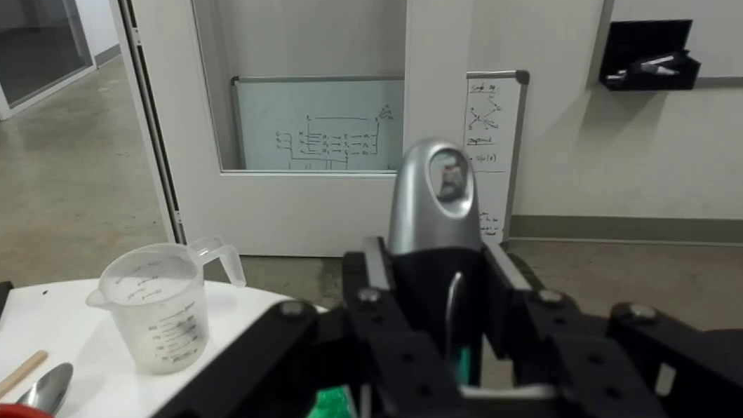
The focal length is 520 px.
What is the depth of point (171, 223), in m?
1.90
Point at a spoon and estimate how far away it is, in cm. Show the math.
Position in the image: (46, 395)
Endpoints: (39, 378), (63, 402)
Span in the image = √((63 - 39)² + (402 - 378)²) = 34 px
Real span ≈ 3.0 cm
Depth = focal length × real span / span in the image = 520 × 3.0 / 34 = 45.9 cm
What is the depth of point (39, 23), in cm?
400.9
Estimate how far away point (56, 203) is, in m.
2.37
